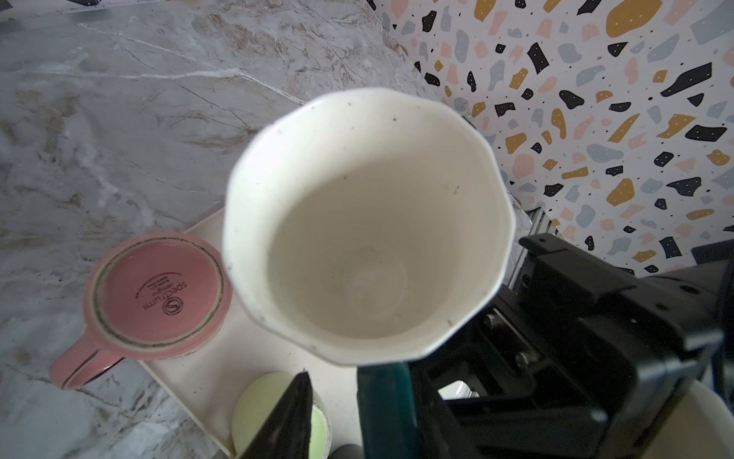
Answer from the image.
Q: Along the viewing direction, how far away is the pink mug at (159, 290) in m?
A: 0.184 m
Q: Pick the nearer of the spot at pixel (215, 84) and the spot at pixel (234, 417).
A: the spot at pixel (234, 417)
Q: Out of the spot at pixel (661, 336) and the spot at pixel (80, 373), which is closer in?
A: the spot at pixel (661, 336)
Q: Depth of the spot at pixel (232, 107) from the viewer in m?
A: 0.379 m
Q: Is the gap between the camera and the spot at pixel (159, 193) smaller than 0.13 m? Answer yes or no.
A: no
